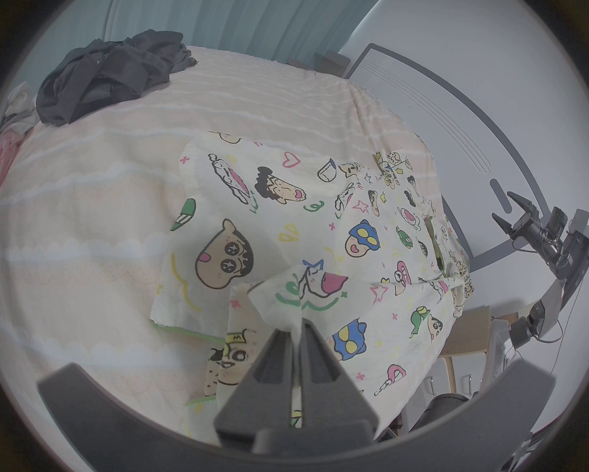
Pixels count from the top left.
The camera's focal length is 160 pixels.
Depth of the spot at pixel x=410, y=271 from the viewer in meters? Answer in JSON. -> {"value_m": 0.200}
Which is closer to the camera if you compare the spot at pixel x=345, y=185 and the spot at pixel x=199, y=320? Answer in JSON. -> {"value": "spot at pixel x=199, y=320"}
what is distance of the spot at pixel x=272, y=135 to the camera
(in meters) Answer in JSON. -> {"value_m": 0.217}
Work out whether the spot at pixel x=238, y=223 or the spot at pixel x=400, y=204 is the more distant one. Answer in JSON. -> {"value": "spot at pixel x=400, y=204"}
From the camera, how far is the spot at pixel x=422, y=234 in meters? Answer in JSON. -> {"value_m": 0.281}
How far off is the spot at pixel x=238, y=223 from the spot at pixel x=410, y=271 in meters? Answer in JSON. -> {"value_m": 0.235}
